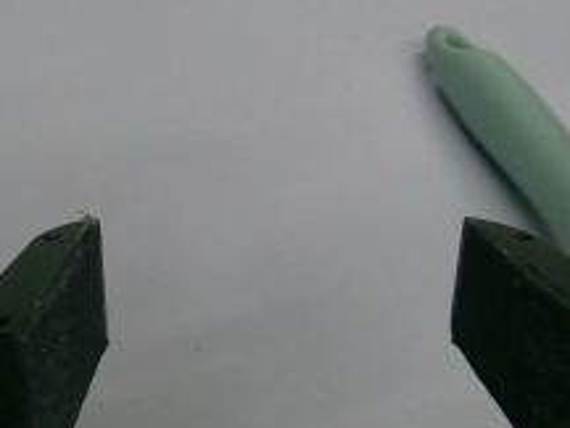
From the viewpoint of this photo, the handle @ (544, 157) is 20.3 centimeters away.
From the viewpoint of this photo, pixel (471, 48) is 24.2 centimeters away.
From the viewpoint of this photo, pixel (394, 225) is 19.4 centimeters away.
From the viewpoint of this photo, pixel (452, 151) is 22.5 centimeters away.
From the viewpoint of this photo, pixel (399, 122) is 23.0 centimeters away.
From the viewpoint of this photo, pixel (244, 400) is 14.5 centimeters away.
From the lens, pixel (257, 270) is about 17.1 centimeters away.
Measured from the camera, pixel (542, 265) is 8.7 centimeters away.
